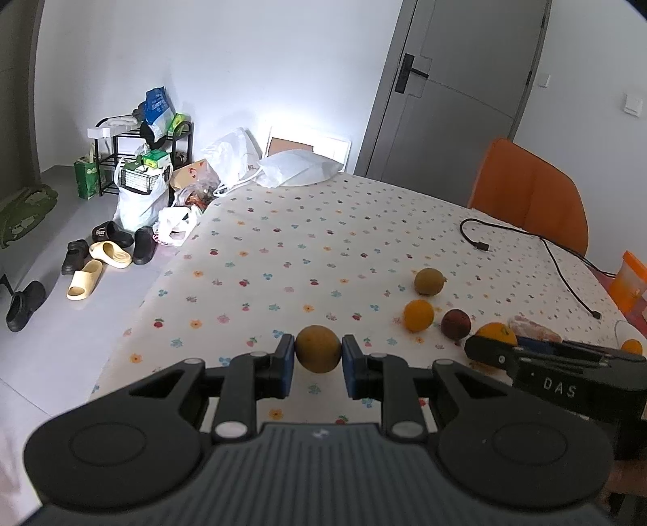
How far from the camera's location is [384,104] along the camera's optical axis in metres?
1.45

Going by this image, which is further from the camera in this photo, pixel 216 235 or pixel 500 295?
pixel 500 295

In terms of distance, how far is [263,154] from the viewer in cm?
160.7

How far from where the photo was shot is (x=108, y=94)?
135.6 cm

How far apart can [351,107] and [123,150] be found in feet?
4.86

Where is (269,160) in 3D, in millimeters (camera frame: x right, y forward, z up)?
(-66, 368, 143)

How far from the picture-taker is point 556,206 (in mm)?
691

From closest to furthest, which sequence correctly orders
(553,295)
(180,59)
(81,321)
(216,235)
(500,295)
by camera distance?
(216,235) < (500,295) < (553,295) < (81,321) < (180,59)

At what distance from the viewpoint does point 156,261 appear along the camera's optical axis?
4.310 feet

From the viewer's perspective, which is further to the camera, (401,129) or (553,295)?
(401,129)

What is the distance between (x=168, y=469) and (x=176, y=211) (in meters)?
1.51

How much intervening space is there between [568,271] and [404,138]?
1345mm

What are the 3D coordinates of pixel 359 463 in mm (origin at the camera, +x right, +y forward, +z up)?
(7, 49, -37)

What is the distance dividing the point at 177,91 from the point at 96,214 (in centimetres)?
88.3

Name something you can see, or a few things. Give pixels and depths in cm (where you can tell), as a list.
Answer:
- dark red fruit (456, 323): 22.6 cm
- black cable (554, 260)
- bench (307, 242): 29.6 cm
- brownish-green round fruit (317, 348): 13.7 cm
- large orange (495, 332)

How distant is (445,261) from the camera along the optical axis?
1.091 feet

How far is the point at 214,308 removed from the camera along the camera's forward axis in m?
0.20

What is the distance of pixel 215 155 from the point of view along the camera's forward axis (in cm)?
143.0
